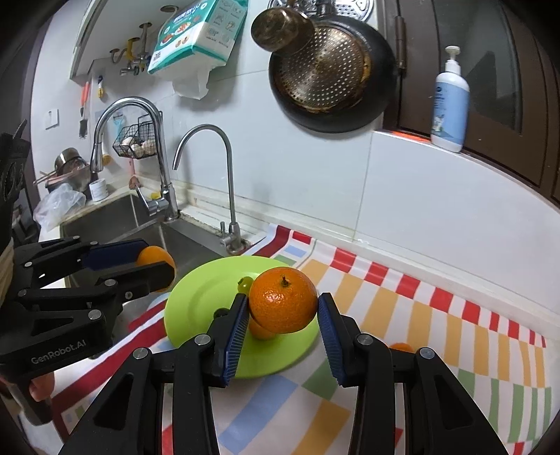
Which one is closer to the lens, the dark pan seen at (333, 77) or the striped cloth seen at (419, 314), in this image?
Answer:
dark pan
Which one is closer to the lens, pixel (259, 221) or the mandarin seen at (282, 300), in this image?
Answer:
mandarin seen at (282, 300)
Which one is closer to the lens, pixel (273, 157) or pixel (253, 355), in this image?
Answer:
pixel (253, 355)
